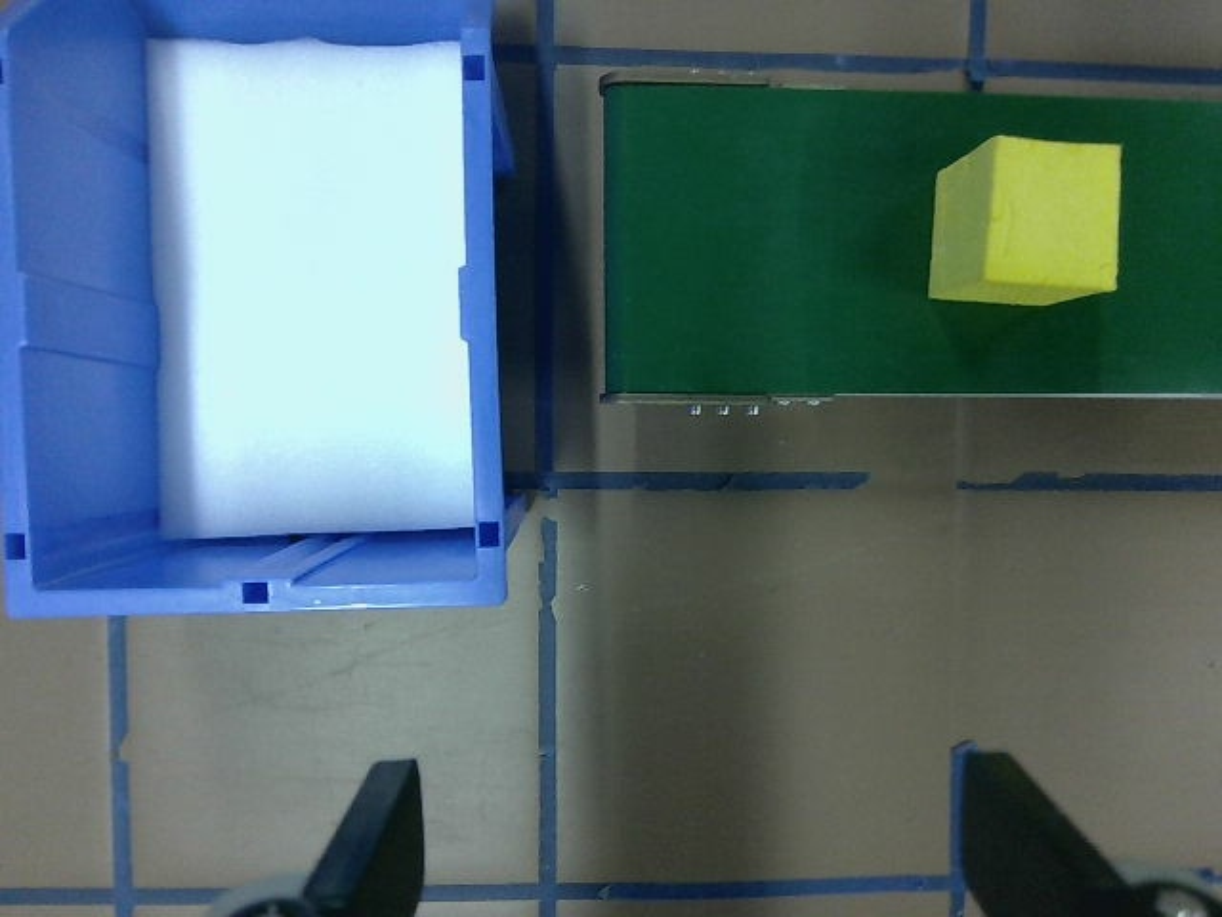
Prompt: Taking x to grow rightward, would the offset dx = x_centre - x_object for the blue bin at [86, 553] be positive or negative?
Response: positive

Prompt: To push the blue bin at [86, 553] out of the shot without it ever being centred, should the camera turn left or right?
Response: right

